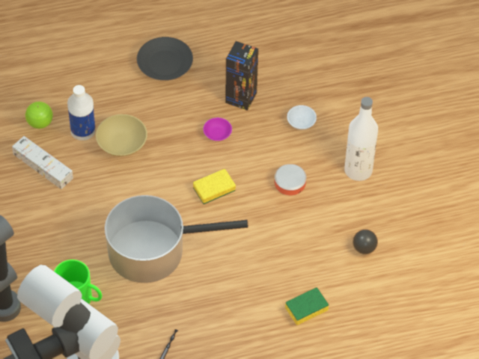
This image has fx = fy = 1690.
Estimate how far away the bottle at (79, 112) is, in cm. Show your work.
Real span ~ 6.6 cm
Edge pixels: (69, 114), (93, 111)
Span in the image = sqrt((93 - 69)**2 + (114 - 111)**2) = 24 px
Distance from the camera = focal length * real span / span in the image = 1690 * 6.6 / 24 = 464.8 cm
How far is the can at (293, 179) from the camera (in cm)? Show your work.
Real span ~ 8.2 cm
Edge pixels: (275, 179), (305, 179)
Span in the image = 305 - 275 = 30 px
Distance from the camera = focal length * real span / span in the image = 1690 * 8.2 / 30 = 461.9 cm
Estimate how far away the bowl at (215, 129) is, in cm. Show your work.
Real span ~ 7.6 cm
Edge pixels: (203, 129), (231, 129)
Span in the image = 231 - 203 = 28 px
Distance from the camera = focal length * real span / span in the image = 1690 * 7.6 / 28 = 458.7 cm
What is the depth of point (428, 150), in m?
4.63
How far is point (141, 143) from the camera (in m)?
4.60
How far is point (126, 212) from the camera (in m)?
4.42
